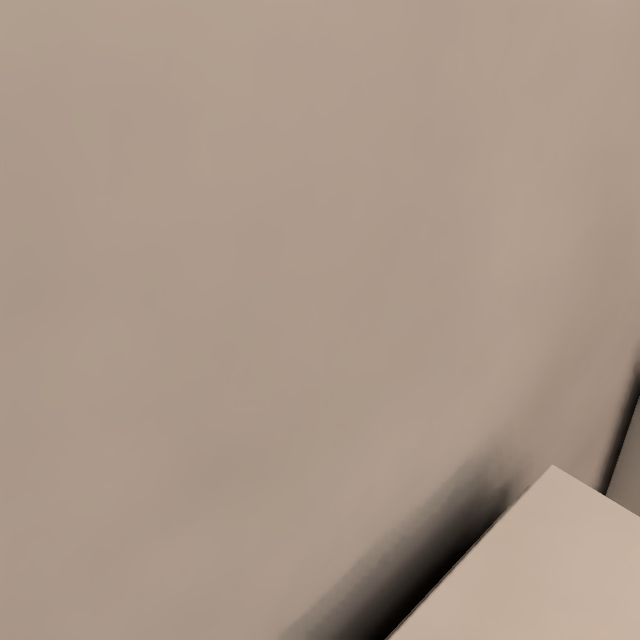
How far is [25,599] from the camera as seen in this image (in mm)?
192

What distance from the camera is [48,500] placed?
0.598ft

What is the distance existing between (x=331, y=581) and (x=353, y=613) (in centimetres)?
6.0

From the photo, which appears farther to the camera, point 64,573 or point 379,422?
point 379,422

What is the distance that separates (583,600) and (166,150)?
0.335 m

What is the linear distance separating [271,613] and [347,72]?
10.50 inches

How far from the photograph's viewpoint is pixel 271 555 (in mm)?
286

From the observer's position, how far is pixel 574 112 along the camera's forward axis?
313 millimetres

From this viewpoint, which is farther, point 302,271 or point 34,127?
point 302,271

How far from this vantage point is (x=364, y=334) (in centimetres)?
26.3

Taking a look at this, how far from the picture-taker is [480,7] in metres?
0.227

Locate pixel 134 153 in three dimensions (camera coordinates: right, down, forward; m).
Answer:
(-0.049, -0.044, 0.156)

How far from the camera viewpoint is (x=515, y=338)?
38.3 cm

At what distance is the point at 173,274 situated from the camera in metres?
0.180

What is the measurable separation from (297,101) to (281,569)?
0.745ft

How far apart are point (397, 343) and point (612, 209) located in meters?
0.225

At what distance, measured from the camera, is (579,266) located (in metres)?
0.409

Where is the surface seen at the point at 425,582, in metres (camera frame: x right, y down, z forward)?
(0.083, 0.206, 0.459)

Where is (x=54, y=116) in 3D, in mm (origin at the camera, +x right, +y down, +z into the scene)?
(-63, -48, 139)

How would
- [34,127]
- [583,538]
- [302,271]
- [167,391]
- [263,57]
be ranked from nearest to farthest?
[34,127] < [263,57] < [167,391] < [302,271] < [583,538]

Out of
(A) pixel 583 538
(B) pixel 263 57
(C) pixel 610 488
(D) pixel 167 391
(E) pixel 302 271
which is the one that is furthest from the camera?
(C) pixel 610 488

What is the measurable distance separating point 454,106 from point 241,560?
22.1cm

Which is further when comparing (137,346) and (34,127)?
(137,346)
